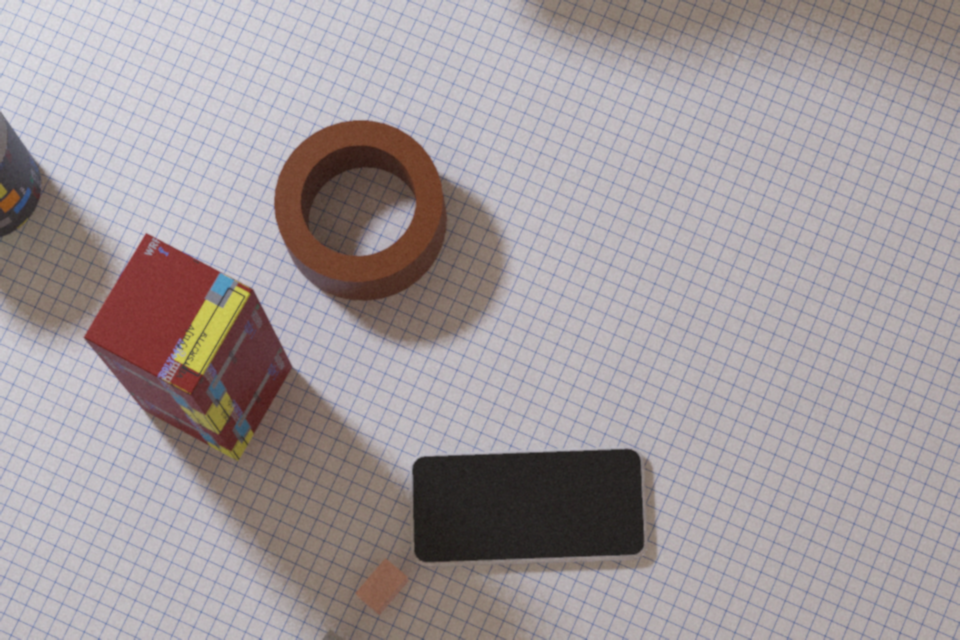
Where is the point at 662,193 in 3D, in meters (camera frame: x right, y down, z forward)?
(0.123, -0.085, 1.670)

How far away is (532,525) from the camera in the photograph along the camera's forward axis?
160.9 centimetres

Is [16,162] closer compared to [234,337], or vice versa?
[234,337]

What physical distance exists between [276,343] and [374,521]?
0.14m

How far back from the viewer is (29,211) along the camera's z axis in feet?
5.49

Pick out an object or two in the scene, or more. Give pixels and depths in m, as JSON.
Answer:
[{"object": "block", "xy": [382, 586], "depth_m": 1.594}, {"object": "phone", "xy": [528, 506], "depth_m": 1.613}]

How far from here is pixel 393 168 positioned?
65.57 inches

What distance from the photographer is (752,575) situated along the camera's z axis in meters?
1.60

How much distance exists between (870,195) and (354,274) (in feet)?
1.15

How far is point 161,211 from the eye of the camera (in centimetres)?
168.2

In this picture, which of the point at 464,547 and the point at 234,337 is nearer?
the point at 234,337

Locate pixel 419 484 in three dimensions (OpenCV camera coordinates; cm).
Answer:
(-4.0, 10.7, 161.9)

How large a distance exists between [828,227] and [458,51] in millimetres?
280

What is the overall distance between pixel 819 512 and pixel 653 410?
12.7 cm

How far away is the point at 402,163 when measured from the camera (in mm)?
1633

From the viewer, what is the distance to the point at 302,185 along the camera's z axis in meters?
1.63

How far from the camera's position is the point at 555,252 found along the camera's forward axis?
1.66 metres
